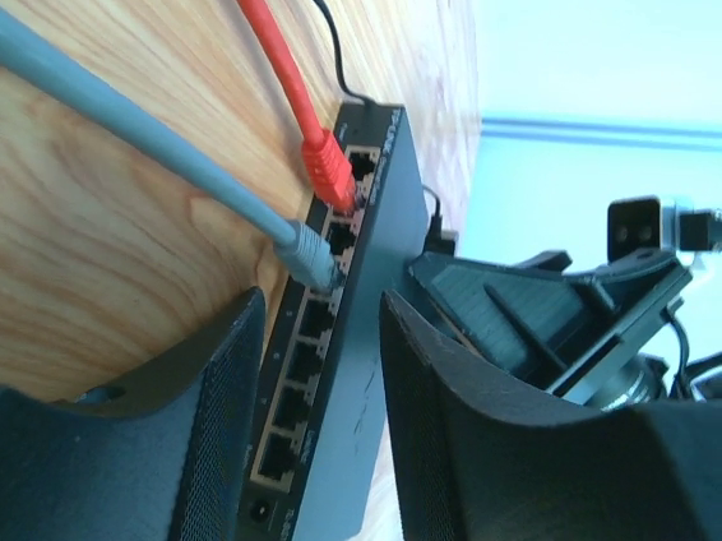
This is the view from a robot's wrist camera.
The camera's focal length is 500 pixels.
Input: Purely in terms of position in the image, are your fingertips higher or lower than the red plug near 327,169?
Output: lower
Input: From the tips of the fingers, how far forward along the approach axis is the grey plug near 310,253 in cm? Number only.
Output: 0.9
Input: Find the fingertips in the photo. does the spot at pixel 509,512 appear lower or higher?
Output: lower
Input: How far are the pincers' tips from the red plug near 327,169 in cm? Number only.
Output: 4.2
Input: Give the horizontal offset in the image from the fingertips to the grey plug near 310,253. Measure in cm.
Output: 0.2 left
